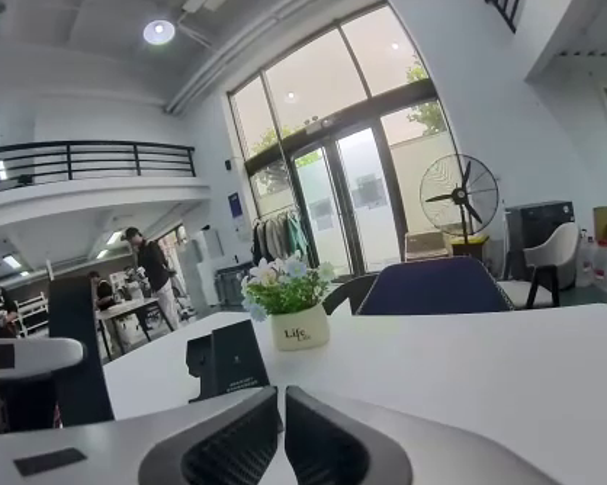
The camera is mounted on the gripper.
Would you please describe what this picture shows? The picture shows a gripper at a table with a small potted flower arrangement and a dark object on it, in a high-ceilinged room with glass doors, a standing fan, chairs, a rack of clothes and people in the background.
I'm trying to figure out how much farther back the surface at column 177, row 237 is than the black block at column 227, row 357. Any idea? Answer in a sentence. The surface at column 177, row 237 sits 5.61 m further back.
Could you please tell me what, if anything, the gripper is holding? The gripper does not appear to be holding anything.
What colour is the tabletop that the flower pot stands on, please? The tabletop is white.
